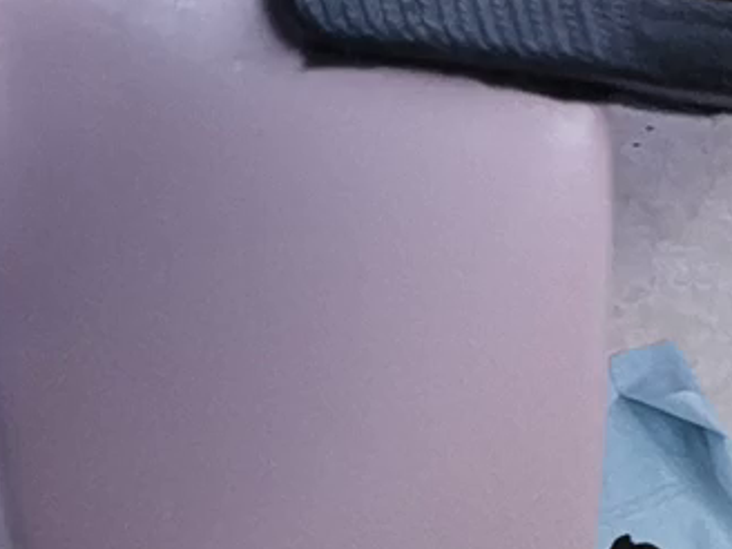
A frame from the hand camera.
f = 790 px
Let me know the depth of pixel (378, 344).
7.2 cm
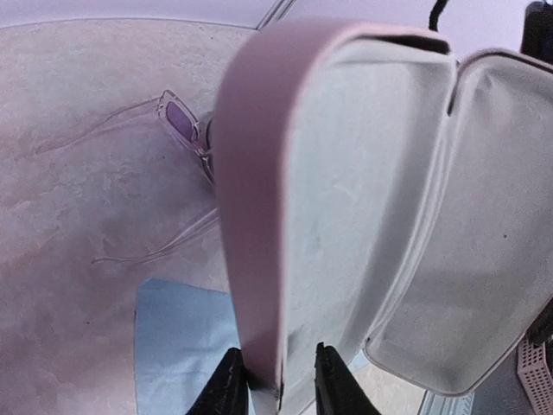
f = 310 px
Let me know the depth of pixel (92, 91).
27.9 cm
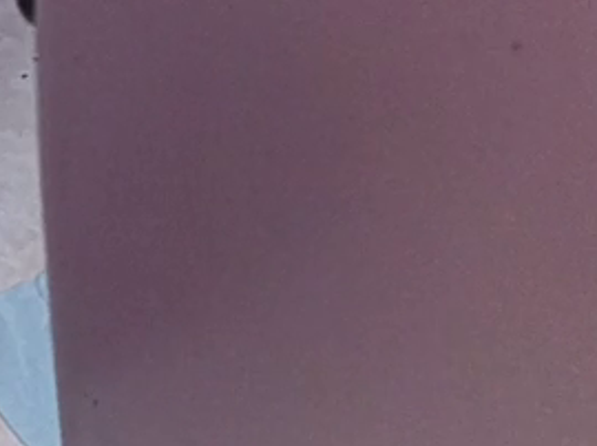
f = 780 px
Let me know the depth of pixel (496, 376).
5.3 cm
